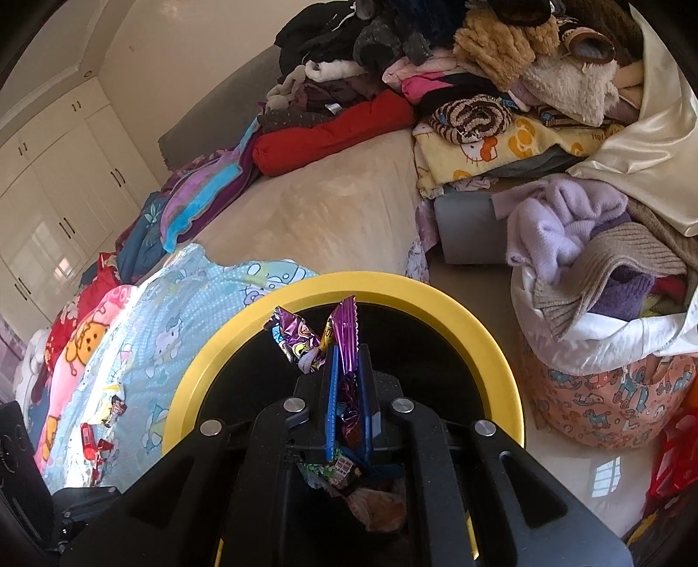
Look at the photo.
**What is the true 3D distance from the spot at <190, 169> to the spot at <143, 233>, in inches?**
~26.5 inches

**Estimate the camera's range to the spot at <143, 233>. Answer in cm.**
~79.8 centimetres

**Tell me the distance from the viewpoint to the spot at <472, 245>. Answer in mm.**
~673 millimetres

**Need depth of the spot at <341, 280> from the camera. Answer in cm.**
~23.3 centimetres

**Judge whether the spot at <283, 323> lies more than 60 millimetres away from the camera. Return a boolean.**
True

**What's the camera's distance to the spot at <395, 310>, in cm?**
~21.2 centimetres

